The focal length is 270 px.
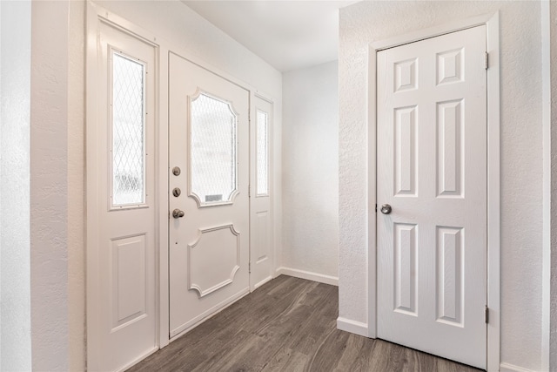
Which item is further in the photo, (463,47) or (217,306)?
(217,306)

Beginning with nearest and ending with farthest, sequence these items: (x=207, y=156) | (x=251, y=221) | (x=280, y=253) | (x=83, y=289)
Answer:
1. (x=83, y=289)
2. (x=207, y=156)
3. (x=251, y=221)
4. (x=280, y=253)

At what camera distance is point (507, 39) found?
1483 millimetres

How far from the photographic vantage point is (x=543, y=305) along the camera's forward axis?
139 centimetres

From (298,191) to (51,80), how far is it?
2.38m

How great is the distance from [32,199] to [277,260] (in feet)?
8.09

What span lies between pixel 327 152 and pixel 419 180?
4.15ft

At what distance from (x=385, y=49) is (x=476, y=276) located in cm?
154

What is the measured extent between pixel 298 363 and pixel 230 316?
0.75 m

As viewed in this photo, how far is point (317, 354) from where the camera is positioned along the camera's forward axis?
1716 mm

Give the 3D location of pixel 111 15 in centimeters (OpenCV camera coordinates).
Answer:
(-93, -95, 148)

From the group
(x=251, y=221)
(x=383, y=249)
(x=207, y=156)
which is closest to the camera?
(x=383, y=249)

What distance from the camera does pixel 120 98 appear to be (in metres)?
1.55

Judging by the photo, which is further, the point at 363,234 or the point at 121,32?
the point at 363,234

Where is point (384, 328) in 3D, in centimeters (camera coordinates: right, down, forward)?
(73, 98, 183)

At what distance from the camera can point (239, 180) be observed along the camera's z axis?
249 cm

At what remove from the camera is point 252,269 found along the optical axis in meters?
2.68

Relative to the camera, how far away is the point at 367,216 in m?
1.88

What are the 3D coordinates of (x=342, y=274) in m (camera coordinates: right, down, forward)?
(0.48, 0.66, 1.99)

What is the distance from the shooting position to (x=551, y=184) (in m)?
1.29

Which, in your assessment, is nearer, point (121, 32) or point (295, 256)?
point (121, 32)

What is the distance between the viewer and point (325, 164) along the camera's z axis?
2.88m

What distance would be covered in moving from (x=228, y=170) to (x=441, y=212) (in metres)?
1.67
